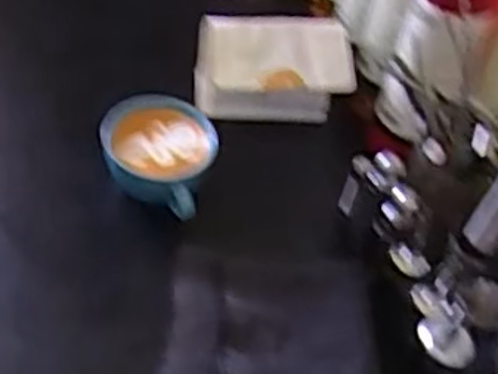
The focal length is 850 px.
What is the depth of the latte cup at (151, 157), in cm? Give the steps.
Opposite edges: (100, 122), (212, 164)
Real size ≈ 10.7 cm
Apparent size = sqrt((212 - 100)^2 + (164 - 122)^2) = 120 px
Depth = focal length * real size / apparent size = 850 * 10.7 / 120 = 75.8 cm
